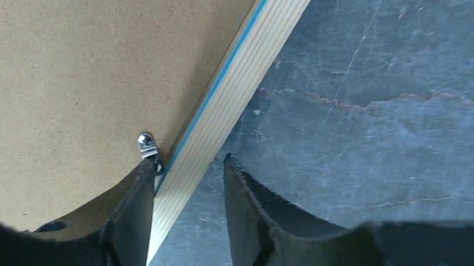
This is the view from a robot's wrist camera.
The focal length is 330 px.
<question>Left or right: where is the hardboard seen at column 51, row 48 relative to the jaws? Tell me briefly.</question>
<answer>From what I can see, left.</answer>
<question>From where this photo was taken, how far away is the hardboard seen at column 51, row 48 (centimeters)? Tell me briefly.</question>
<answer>13.5 centimeters from the camera.</answer>
